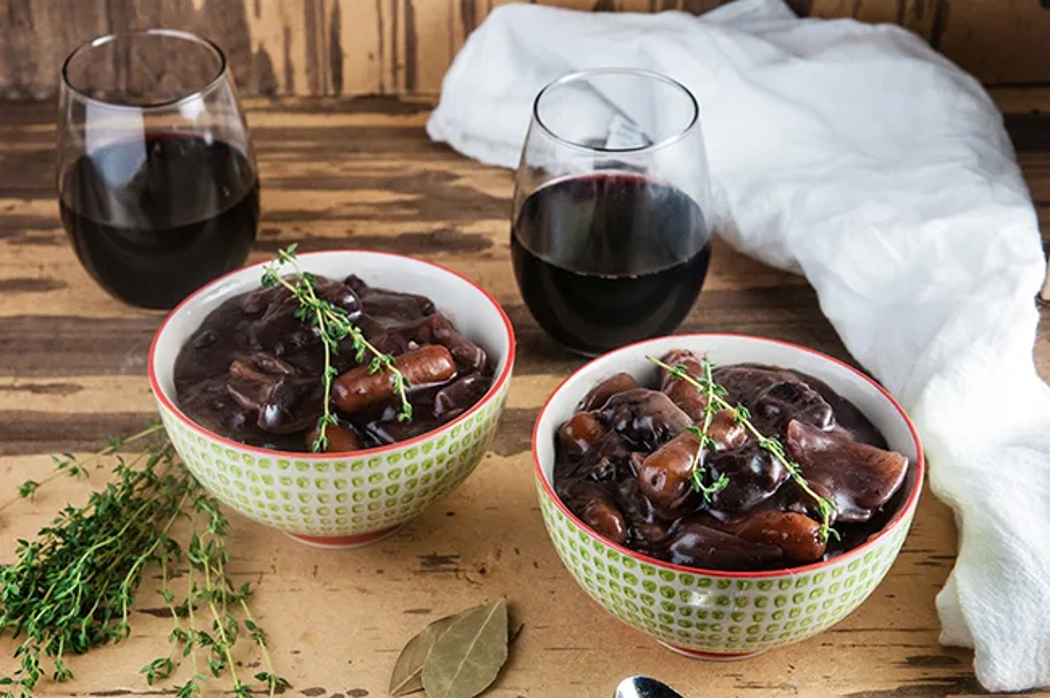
Ignore everything else; how wide is the green polka dot bowl at pixel (724, 593)? A rough figure will do.

Just about 132 mm.

Looking at the picture, what's the actual width of the stemless wine glass at pixel (611, 207)? A rough figure will do.

I'd estimate 83 mm.

How long is the mushroom piece at pixel (847, 469), as best you can tell? A rough figure will do.

My estimate is 45 mm.

Sanity check: how long is the stemless wine glass at pixel (611, 207) really? A rough figure will do.

Roughly 123 mm at its longest.

Roughly how long would you say the red rim bowl at pixel (697, 343) is? A rough figure will do.

153 mm end to end.

